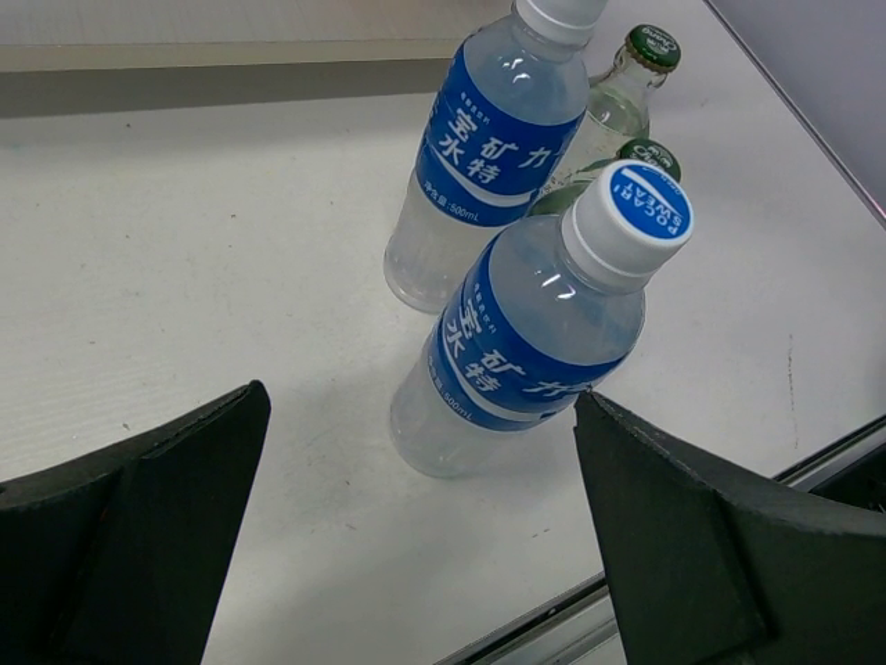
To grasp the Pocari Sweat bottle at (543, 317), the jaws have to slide right.
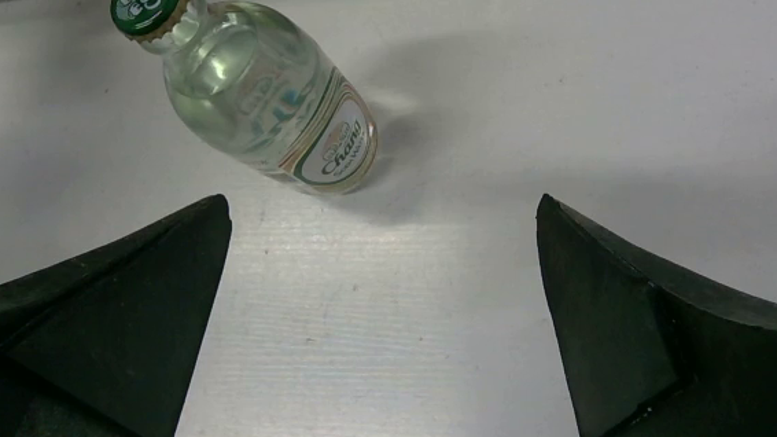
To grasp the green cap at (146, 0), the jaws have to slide left.
